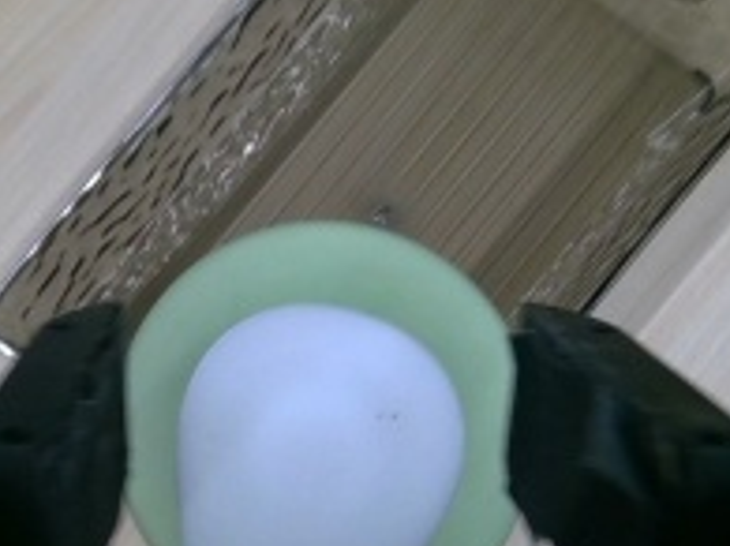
**Question:** Which of the spot at (125, 226) and the basket seen at (660, 46) is the camera farther from?
**Answer:** The basket seen at (660, 46).

**Question:** Which of the spot at (61, 188) and the spot at (578, 372) is the camera farther from?
**Answer:** The spot at (61, 188).

**Question:** Which of the spot at (578, 345) and the spot at (162, 155) is the camera farther from?
**Answer:** The spot at (162, 155).

**Question:** Which of the spot at (335, 13) and the spot at (20, 488) is the camera farther from?
**Answer:** The spot at (335, 13).

**Question:** Find the distance between the spot at (20, 488) and the basket seen at (660, 46). Report lengths in centimeters. Roughly is fine. Don't use digits.
**Answer:** Thirty-four centimetres.

